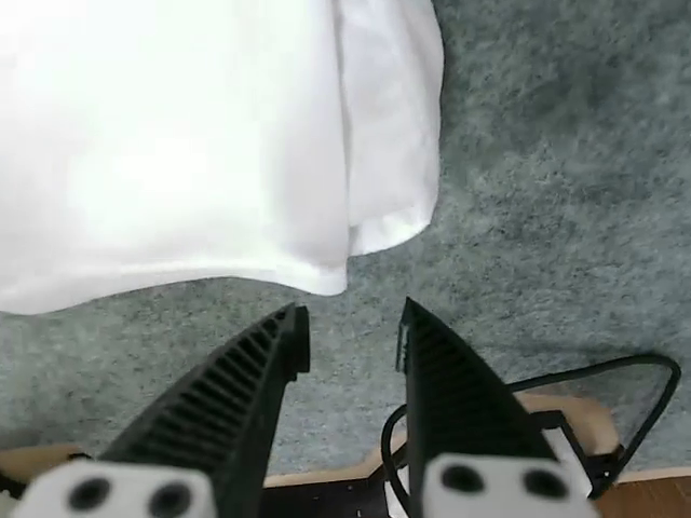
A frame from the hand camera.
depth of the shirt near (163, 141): 138 mm.
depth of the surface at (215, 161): 142 mm.
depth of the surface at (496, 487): 75 mm.
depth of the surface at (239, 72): 127 mm.
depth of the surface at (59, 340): 185 mm.
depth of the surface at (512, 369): 214 mm.
